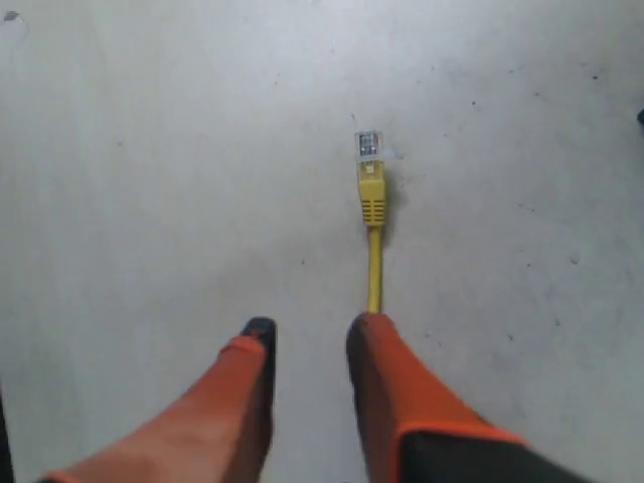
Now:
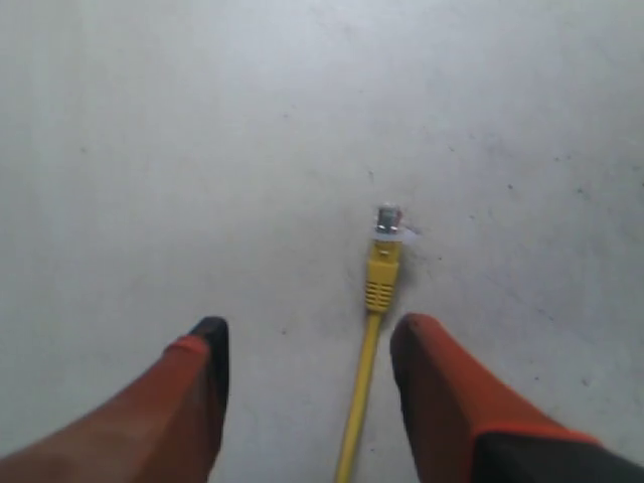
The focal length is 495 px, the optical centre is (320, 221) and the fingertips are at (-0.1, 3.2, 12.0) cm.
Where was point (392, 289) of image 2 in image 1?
[384, 204]
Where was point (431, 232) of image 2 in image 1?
[412, 155]
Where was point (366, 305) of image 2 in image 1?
[365, 222]
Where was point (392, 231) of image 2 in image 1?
[373, 151]
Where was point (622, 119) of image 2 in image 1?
[561, 27]
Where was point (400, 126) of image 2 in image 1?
[371, 71]
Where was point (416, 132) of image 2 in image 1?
[384, 73]
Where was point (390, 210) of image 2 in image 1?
[368, 134]
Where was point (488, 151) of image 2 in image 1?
[449, 77]
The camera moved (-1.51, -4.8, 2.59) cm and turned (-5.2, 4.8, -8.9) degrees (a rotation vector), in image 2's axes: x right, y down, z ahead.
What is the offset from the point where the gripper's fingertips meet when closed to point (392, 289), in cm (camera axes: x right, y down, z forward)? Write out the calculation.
Match in image 1: (384, 204)
Lens distortion: small
With the camera's turn undone = (384, 204) rotated by (5.2, -4.8, 8.9) degrees = (348, 166)
Disparity in y = 166 - 289 = -123 px
Pixels from centre = 166 - 221 = -55 px
Depth = (focal length · move down - pixels from centre · move ahead) / disparity = (495 · (-4.8) - (-55) · 2.59) / (-123) = (-2376 - (-142.45)) / (-123) = -2233.55 / (-123) = 18.2 cm
Right of the camera = (x - centre x) · depth / focal length = (392 - 320) · 18.2 / 495 = 2.6 cm
Down from the camera = (y - centre y) · depth / focal length = (289 - 221) · 18.2 / 495 = 2.5 cm
From the fingertips = (right, down, depth) - fingertips = (2.6, 2.5, 18.2) - (-0.1, 3.2, 12.0) = (2.7, -0.7, 6.2) cm
If I closed now, would that point be between the fingertips? no
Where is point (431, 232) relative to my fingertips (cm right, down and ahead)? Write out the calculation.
Match in image 1: (412, 155)
Lens distortion: small
With the camera's turn undone = (412, 155) rotated by (5.2, -4.8, 8.9) degrees = (383, 122)
Disparity in y = 122 - 232 = -110 px
Pixels from centre = 122 - 221 = -99 px
Depth = (focal length · move down - pixels from centre · move ahead) / disparity = (495 · (-4.8) - (-99) · 2.59) / (-110) = (-2376 - (-256.41)) / (-110) = -2119.59 / (-110) = 19.3 cm
Right of the camera = (x - centre x) · depth / focal length = (431 - 320) · 19.3 / 495 = 4.3 cm
Down from the camera = (y - centre y) · depth / focal length = (232 - 221) · 19.3 / 495 = 0.4 cm
From the fingertips = (right, down, depth) - fingertips = (4.3, 0.4, 19.3) - (-0.1, 3.2, 12.0) = (4.4, -2.8, 7.3) cm
If I closed now, would that point be between the fingertips? no
